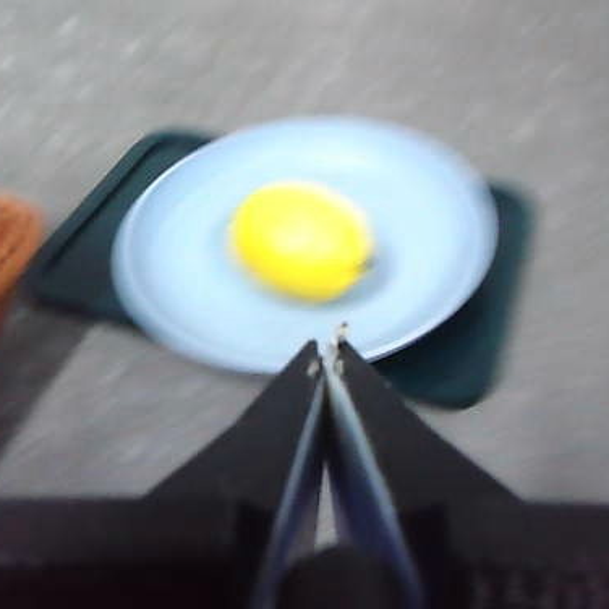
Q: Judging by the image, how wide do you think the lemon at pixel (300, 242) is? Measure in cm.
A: Around 7 cm
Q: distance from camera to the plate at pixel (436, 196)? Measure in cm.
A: Around 42 cm
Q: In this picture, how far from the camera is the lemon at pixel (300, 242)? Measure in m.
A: Around 0.35 m
